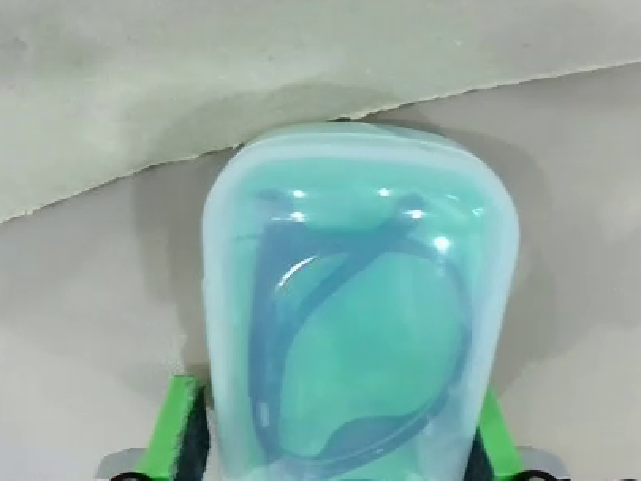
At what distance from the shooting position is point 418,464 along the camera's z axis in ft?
0.382

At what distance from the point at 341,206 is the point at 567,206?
0.058 metres

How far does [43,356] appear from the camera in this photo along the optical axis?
6.06 inches

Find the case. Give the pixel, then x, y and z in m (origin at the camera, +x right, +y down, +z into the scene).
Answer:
(363,325), at (0.008, 0.016, 0.107)

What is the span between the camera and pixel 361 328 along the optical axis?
4.23 inches

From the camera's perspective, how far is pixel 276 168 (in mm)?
102

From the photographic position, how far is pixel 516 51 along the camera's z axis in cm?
10.6

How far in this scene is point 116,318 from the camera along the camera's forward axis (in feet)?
0.478

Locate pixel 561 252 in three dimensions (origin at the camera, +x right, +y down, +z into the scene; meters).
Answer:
(0.058, 0.003, 0.129)

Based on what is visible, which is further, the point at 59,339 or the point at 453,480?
the point at 59,339

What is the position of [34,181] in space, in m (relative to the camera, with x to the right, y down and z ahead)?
(-0.067, -0.014, 0.122)

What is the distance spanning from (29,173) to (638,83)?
0.139 metres

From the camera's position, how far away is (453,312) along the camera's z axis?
0.106m

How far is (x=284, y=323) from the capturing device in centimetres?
10.9

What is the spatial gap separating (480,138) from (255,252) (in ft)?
0.178

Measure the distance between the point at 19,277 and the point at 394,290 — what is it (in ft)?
0.342
